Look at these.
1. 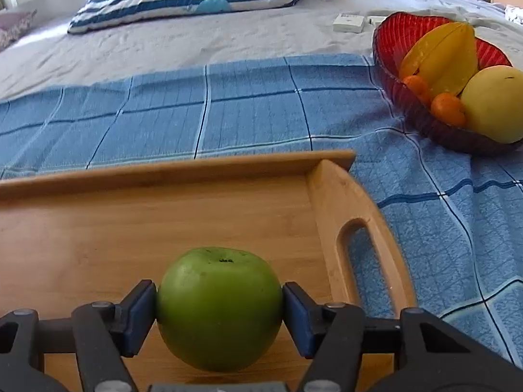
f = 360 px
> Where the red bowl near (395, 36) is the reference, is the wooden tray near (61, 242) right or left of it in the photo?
left
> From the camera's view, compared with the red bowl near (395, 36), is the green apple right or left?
left
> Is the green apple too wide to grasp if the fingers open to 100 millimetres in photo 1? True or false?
false
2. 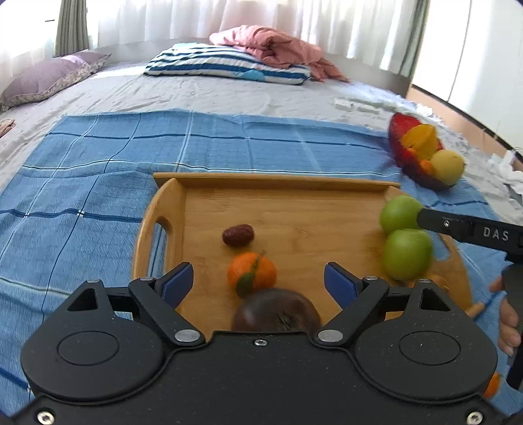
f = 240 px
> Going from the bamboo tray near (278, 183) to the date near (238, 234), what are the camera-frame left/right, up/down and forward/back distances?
44 millimetres left, then 56 millimetres down, then 85 millimetres back
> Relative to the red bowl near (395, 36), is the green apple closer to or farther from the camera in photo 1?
closer
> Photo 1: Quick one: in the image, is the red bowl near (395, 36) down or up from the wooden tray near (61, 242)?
up
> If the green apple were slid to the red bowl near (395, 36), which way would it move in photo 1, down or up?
up
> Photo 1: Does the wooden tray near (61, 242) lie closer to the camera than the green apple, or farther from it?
farther
